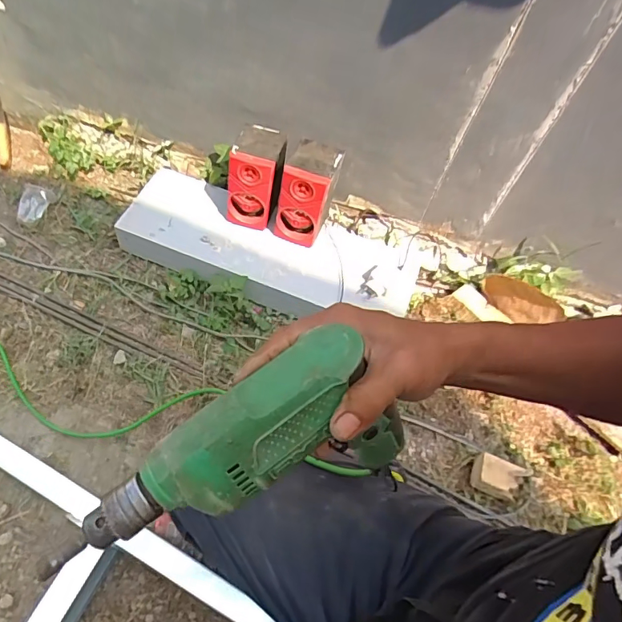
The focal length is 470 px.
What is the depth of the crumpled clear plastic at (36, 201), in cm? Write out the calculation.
Endpoints: (40, 186), (27, 225)
Physical size ≈ 9.3 cm
Size in the image = √((40 − 27)² + (225 − 186)²) = 41 px
Distance = focal length × physical size ÷ size in the image = 470 × 9.3 ÷ 41 = 106.6 cm
